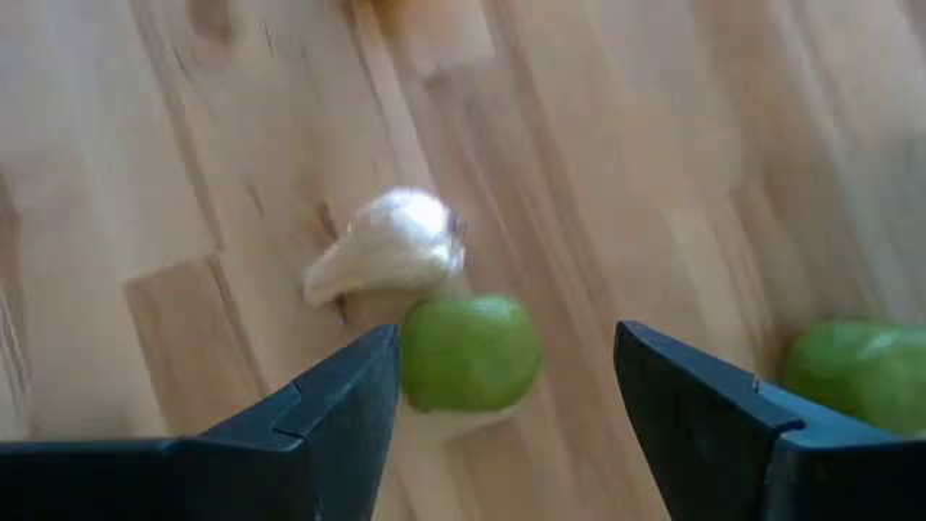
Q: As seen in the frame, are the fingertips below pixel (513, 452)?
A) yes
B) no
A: B
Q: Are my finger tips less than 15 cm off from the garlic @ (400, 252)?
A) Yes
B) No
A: A
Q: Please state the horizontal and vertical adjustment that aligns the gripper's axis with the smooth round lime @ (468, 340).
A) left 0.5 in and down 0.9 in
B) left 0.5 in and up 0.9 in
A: A
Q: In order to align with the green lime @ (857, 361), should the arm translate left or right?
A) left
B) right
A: B
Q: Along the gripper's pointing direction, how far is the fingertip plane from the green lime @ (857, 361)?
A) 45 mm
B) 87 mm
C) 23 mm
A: A
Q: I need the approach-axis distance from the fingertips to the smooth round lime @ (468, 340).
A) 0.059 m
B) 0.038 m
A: B
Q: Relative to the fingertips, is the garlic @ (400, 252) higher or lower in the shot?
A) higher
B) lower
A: A
